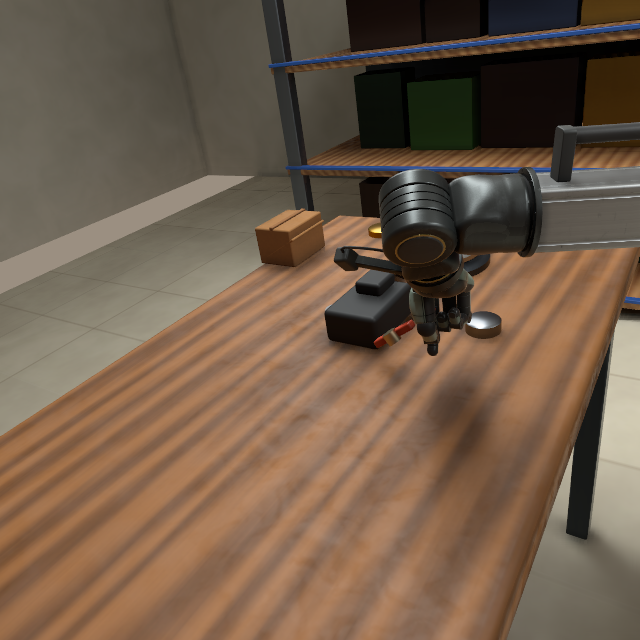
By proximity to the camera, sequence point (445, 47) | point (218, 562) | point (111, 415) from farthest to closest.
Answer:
point (445, 47)
point (111, 415)
point (218, 562)

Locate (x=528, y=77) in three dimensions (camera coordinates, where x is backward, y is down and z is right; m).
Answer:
(-2.356, -1.010, 0.869)

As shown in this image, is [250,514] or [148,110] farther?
[148,110]

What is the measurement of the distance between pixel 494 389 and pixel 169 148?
5006mm

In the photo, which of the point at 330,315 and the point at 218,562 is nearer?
the point at 218,562

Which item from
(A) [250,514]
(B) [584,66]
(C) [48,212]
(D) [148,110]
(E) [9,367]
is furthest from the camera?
(D) [148,110]

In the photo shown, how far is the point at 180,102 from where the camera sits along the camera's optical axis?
5.189 meters

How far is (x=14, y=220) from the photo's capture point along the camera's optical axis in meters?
4.092

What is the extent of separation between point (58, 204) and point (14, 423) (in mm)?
2635

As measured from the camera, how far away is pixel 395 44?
8.526 ft

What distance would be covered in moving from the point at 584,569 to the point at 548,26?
197.9 centimetres

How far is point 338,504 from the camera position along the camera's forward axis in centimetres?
58.4

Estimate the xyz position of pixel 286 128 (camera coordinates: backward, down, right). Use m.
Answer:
(-2.668, -0.903, -0.158)

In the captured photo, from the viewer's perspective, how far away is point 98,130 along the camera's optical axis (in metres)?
4.541

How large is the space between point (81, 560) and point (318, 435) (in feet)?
0.930

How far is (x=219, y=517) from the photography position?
1.939ft

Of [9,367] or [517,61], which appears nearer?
[517,61]

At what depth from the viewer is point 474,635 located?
17.55 inches

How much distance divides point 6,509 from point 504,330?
689mm

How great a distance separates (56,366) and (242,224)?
1.842 meters

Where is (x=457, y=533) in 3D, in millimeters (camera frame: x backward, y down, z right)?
(-532, 201, 129)

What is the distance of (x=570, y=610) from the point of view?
125.0 centimetres

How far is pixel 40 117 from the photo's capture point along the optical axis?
4.135 meters
